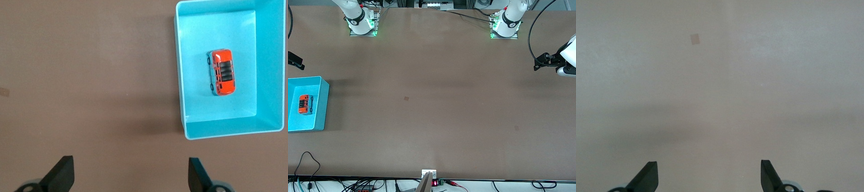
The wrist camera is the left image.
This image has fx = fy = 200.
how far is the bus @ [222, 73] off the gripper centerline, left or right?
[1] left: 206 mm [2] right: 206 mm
[2]

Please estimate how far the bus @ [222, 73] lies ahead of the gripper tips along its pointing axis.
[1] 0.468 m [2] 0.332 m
[2]

